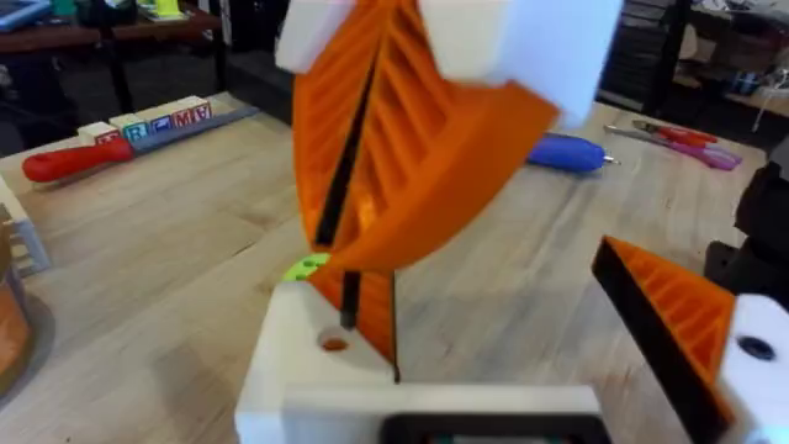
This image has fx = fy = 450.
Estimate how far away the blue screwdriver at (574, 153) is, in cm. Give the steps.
Physical size: about 4.5 cm
Edge pixels: (571, 172), (578, 138)
Apparent size = sqrt((578 - 571)^2 + (172 - 138)^2) = 35 px
Depth = focal length * physical size / apparent size = 450 * 4.5 / 35 = 57.9 cm
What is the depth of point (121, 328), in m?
0.339
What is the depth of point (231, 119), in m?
0.635
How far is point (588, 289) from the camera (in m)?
0.432
